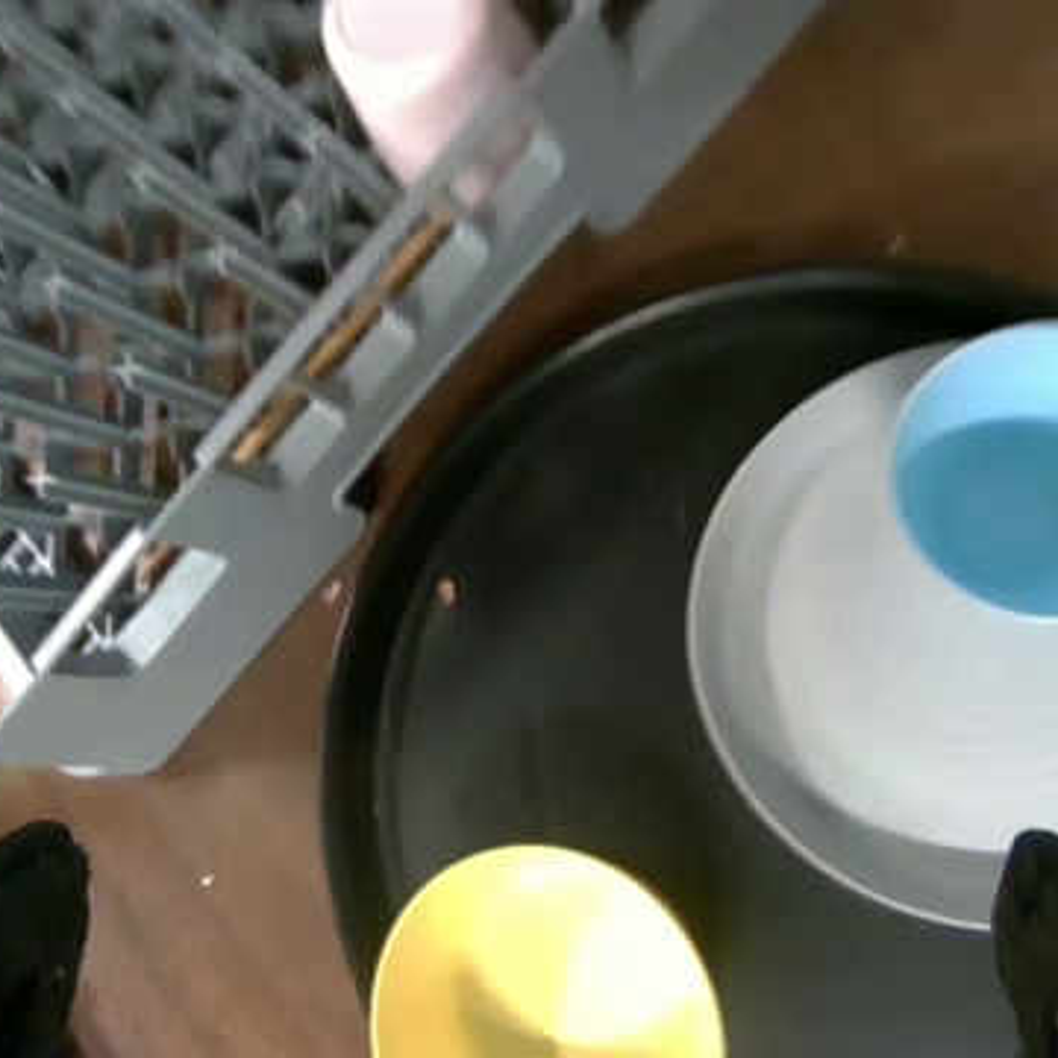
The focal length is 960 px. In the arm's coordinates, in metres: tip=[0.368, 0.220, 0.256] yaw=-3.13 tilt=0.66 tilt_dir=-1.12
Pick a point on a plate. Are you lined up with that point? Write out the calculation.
Plate: pixel (933, 724)
Where the gripper would land, going straight down: (764, 738)
Offset right in the image: about 0.056 m
Offset up in the image: about 0.005 m
Image right, in the arm's axes = (cos(yaw), sin(yaw)) = (cos(-3.13), sin(-3.13)) = (-1.000, -0.012)
Image up, in the arm's axes = (-sin(yaw), cos(yaw)) = (0.012, -1.000)
Move = offset right * image right + offset up * image up = 0.056 * (-1.000, -0.012) + 0.005 * (0.012, -1.000) = (-0.056, -0.006) m
Goal = tip + move = (0.368, 0.220) + (-0.056, -0.006) = (0.312, 0.214) m
Length of the move = sqrt((-0.056)^2 + (-0.006)^2) = 0.056 m
Lined up (within 0.02 m)? 0.056 >= 0.02, so no
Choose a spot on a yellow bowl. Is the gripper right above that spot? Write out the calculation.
Yellow bowl: pixel (539, 959)
Where the gripper would land, going straight down: (764, 738)
Offset right in the image: about -0.083 m
Offset up in the image: about -0.082 m
Image right, in the arm's axes = (cos(yaw), sin(yaw)) = (cos(-3.13), sin(-3.13)) = (-1.000, -0.012)
Image up, in the arm's axes = (-sin(yaw), cos(yaw)) = (0.012, -1.000)
Move = offset right * image right + offset up * image up = -0.083 * (-1.000, -0.012) + (-0.082) * (0.012, -1.000) = (0.082, 0.083) m
Goal = tip + move = (0.368, 0.220) + (0.082, 0.083) = (0.450, 0.303) m
Length of the move = sqrt(0.082^2 + 0.083^2) = 0.117 m
Lined up (within 0.02 m)? 0.117 >= 0.02, so no
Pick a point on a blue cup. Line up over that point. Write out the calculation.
Blue cup: pixel (1056, 459)
Where the gripper would land, going straight down: (764, 738)
Offset right in the image: about 0.091 m
Offset up in the image: about 0.085 m
Image right, in the arm's axes = (cos(yaw), sin(yaw)) = (cos(-3.13), sin(-3.13)) = (-1.000, -0.012)
Image up, in the arm's axes = (-sin(yaw), cos(yaw)) = (0.012, -1.000)
Move = offset right * image right + offset up * image up = 0.091 * (-1.000, -0.012) + 0.085 * (0.012, -1.000) = (-0.090, -0.086) m
Goal = tip + move = (0.368, 0.220) + (-0.090, -0.086) = (0.278, 0.134) m
Length of the move = sqrt((-0.090)^2 + (-0.086)^2) = 0.124 m
Lined up before the move (within 0.02 m)? 0.124 >= 0.02, so no
